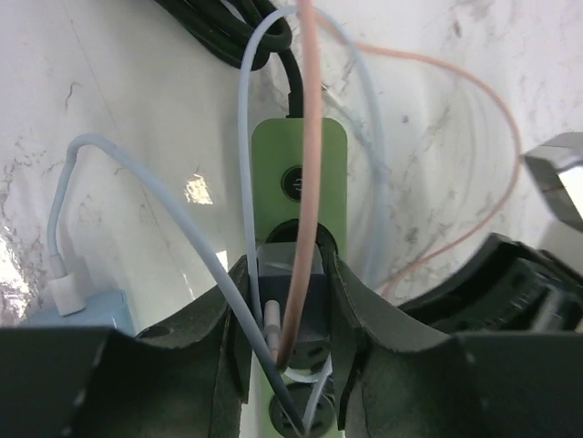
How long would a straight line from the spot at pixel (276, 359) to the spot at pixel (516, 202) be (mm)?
308 mm.
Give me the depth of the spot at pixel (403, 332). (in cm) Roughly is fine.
7 cm.
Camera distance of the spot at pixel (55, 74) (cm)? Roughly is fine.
15 cm.
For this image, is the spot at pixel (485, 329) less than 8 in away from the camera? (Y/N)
Y.
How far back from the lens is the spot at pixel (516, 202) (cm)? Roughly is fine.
33 cm.
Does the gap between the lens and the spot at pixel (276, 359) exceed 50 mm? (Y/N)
Y.
